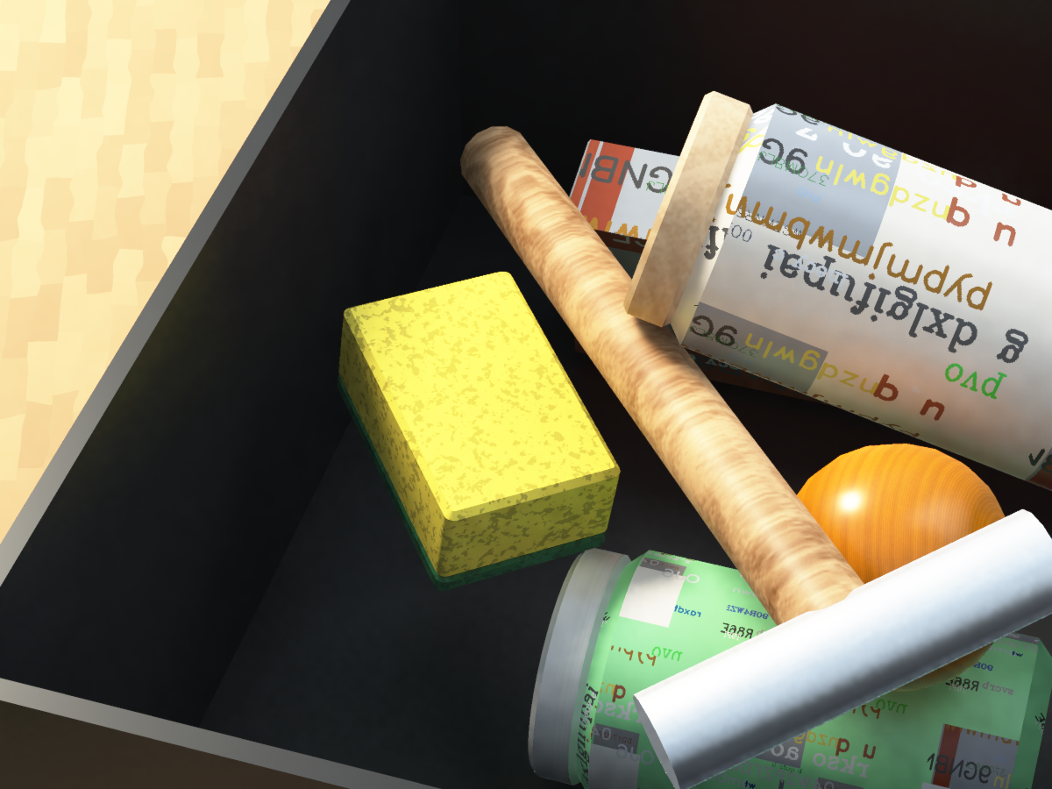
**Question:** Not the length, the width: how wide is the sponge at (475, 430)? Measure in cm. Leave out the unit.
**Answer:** 6.5

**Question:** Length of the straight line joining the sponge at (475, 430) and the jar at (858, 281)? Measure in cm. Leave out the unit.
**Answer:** 12.3

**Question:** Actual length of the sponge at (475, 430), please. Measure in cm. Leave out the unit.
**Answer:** 9.2

